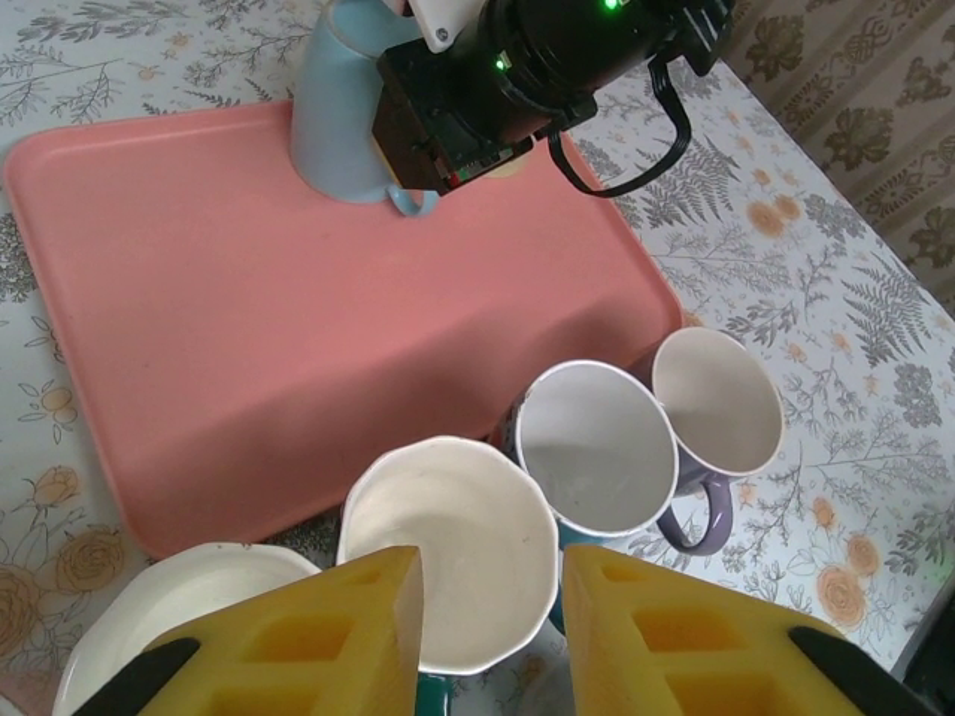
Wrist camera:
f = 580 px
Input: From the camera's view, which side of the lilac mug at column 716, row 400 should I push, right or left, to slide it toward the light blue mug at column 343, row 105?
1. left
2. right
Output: 2. right
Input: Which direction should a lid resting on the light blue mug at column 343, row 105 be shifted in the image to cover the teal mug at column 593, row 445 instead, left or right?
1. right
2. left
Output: 1. right
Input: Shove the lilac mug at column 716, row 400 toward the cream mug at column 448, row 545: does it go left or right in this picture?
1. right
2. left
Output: 2. left
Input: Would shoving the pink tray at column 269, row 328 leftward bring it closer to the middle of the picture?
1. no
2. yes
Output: 1. no
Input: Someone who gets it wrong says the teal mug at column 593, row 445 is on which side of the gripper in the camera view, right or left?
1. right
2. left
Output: 2. left
